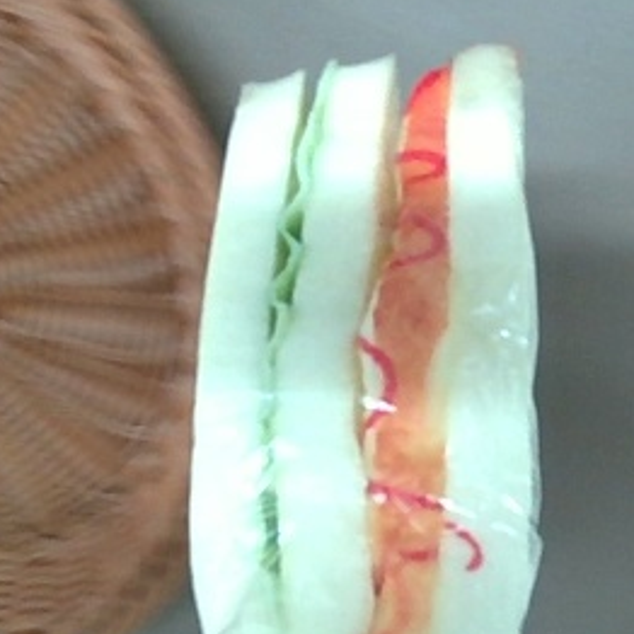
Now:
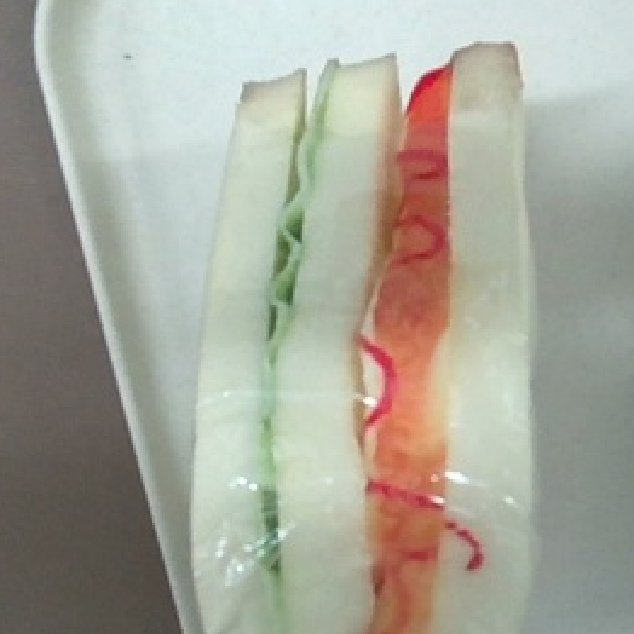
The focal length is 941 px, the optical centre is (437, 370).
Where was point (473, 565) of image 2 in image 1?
moved
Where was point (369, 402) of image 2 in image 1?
moved
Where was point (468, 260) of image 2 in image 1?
moved
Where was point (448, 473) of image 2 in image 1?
moved
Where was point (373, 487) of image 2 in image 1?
moved
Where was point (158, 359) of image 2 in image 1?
out of view
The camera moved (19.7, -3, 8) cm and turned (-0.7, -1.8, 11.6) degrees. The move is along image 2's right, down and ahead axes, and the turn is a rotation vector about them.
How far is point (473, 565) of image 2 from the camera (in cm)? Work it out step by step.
In image 1: it moved, so can't triangulate
Estimated depth ≈ 12.5 cm
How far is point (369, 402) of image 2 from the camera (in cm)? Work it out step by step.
In image 1: it moved, so can't triangulate
Estimated depth ≈ 13.0 cm
